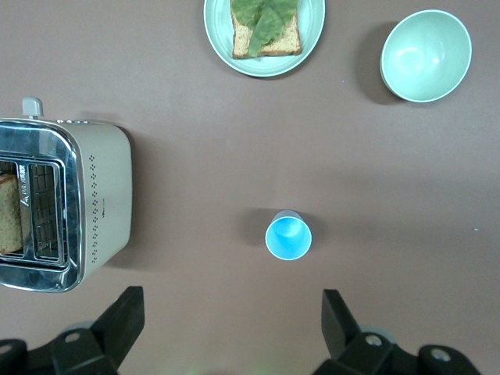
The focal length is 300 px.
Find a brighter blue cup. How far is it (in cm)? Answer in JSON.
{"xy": [289, 237], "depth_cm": 58.3}
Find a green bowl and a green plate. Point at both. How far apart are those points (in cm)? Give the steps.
Green bowl: pixel (426, 56), depth ≈ 50.1 cm
Green plate: pixel (217, 23), depth ≈ 51.1 cm
Offset across the image ≈ 35.5 cm
Depth offset = 51.1 - 50.1 = 1.0 cm
Distance = sqrt(offset across the image^2 + depth offset^2) = sqrt(35.5^2 + 1.0^2) = 35.5 cm
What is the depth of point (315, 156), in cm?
55.8
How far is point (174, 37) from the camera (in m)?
0.529
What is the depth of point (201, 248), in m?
0.608
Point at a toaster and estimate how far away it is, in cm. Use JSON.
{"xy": [68, 167], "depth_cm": 40.4}
